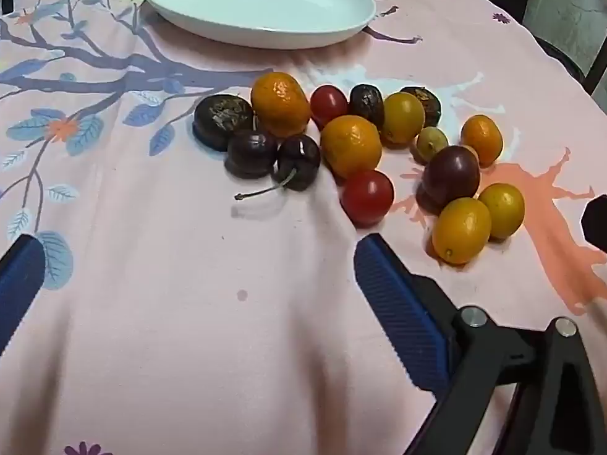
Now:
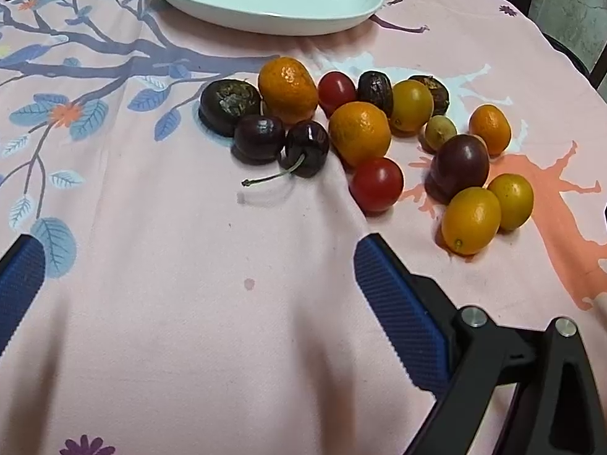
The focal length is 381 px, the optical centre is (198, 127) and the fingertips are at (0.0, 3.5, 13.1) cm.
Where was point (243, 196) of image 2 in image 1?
[236, 210]
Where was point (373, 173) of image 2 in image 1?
[364, 185]
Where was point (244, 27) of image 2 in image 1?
[237, 41]
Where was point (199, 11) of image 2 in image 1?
[193, 25]
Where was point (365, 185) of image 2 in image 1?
[356, 197]
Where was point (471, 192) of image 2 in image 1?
[462, 202]
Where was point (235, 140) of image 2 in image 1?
[228, 154]
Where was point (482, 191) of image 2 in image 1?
[472, 202]
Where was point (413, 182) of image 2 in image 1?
[404, 194]
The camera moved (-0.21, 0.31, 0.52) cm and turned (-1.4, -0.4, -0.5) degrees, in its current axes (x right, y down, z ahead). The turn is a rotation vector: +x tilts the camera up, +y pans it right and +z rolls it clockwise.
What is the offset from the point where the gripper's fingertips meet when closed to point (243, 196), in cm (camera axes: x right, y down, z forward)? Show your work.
Match in image 1: (236, 210)
Lens distortion: small
With the camera's turn undone = (236, 210) rotated by (1.4, 0.4, 0.5) degrees = (238, 201)
Shift in x = 238 - 243 = -5 px, too small to triangulate
Depth ≈ 20.9 cm
Right of the camera = (x - centre x) × depth / focal length = (243 - 198) × 20.9 / 381 = 2.5 cm
Down from the camera = (y - centre y) × depth / focal length = (196 - 127) × 20.9 / 381 = 3.8 cm
Offset = (right, down, depth) - fingertips = (2.5, 3.8, 20.9) - (0.0, 3.5, 13.1) = (2.5, 0.3, 7.8) cm
Between the fingers? no
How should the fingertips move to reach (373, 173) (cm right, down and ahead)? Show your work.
Match in image 1: (364, 185)
Lens distortion: too large to triangulate
Depth ≈ 18.9 cm
Right of the camera ≈ 9.5 cm
Down from the camera ≈ 2.5 cm
Offset = (right, down, depth) - fingertips = (9.5, 2.5, 18.9) - (0.0, 3.5, 13.1) = (9.5, -1.0, 5.8) cm
Between the fingers? no
